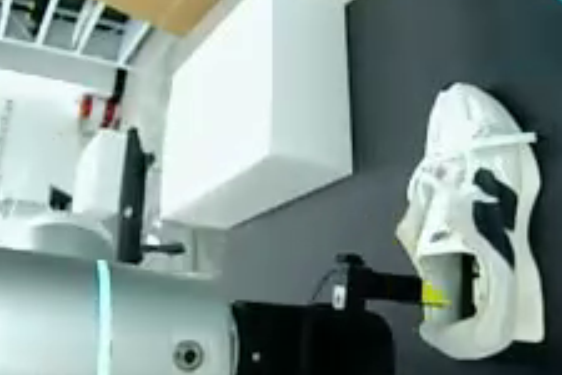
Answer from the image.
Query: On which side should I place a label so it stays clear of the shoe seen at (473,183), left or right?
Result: Left
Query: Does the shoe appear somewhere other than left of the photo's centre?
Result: Yes
